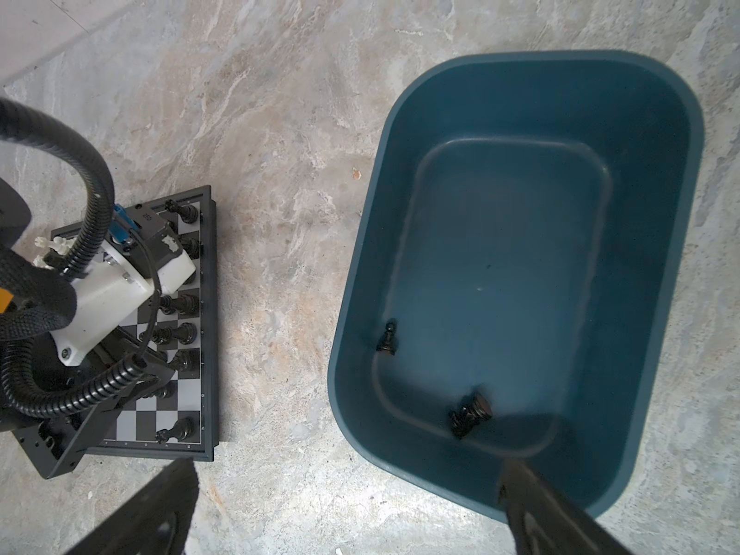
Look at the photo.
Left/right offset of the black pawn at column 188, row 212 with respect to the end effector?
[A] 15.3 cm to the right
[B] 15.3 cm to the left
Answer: B
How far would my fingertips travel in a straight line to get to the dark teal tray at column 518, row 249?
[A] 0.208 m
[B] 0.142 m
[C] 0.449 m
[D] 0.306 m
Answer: A
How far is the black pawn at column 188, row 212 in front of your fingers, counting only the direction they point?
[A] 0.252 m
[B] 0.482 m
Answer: A
